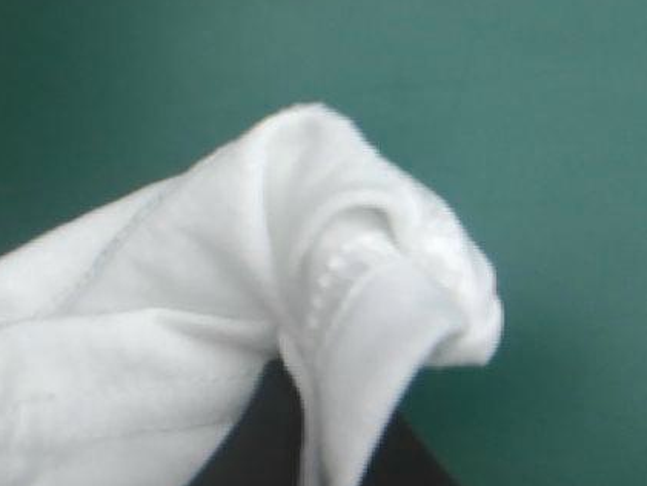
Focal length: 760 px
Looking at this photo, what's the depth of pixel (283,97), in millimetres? about 162 mm
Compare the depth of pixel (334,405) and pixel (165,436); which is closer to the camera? pixel (334,405)
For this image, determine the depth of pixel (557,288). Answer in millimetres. about 166 mm
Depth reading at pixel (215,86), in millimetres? about 162 mm
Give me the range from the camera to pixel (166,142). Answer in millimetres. about 164 mm
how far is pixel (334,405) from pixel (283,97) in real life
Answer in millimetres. about 80 mm
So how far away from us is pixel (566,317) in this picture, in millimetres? about 167 mm
